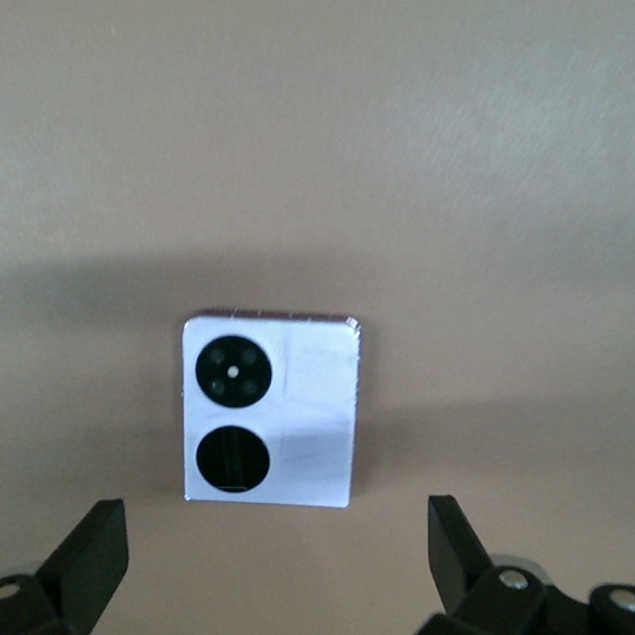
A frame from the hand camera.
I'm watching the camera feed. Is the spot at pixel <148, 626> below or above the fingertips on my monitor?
below
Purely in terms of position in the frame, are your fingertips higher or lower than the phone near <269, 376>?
lower
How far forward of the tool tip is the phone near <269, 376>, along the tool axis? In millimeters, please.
52
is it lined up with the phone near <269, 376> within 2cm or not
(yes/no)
no
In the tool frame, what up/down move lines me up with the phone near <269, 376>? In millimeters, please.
31 up
